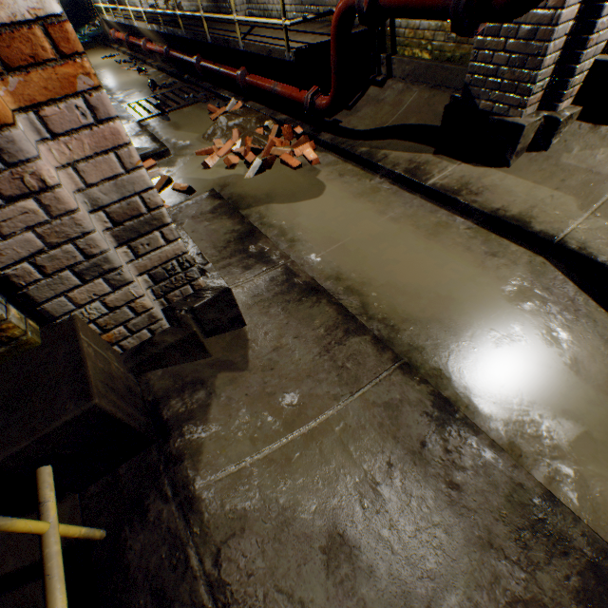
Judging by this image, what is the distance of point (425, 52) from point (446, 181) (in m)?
2.12

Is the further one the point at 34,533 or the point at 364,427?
the point at 364,427

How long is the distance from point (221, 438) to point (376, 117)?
14.3 ft

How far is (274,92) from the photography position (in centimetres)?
461

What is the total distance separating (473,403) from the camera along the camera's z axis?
6.17ft

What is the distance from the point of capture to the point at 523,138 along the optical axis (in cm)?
283

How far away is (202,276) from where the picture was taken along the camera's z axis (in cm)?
189

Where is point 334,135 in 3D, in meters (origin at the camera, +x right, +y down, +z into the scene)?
(0.42, -2.28, 4.11)

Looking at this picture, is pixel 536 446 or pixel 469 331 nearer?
pixel 536 446

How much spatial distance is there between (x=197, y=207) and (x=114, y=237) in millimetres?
2068

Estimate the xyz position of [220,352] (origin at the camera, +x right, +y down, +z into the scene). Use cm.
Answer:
(-51, 30, 188)

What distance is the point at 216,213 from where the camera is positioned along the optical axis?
10.4 ft

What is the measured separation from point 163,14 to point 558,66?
34.4 feet

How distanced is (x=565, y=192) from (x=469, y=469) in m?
2.62

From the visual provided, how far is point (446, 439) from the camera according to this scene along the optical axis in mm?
1557

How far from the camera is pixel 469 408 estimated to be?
6.12 ft

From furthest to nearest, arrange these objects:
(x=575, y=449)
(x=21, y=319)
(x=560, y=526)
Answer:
1. (x=575, y=449)
2. (x=560, y=526)
3. (x=21, y=319)

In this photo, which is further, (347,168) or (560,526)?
(347,168)

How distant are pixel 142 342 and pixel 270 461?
893 millimetres

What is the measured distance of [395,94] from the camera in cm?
411

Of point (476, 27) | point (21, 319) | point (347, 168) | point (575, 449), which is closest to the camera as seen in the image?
point (21, 319)

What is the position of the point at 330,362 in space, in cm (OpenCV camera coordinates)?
(16, 37, 190)

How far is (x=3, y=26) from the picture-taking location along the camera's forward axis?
872 millimetres
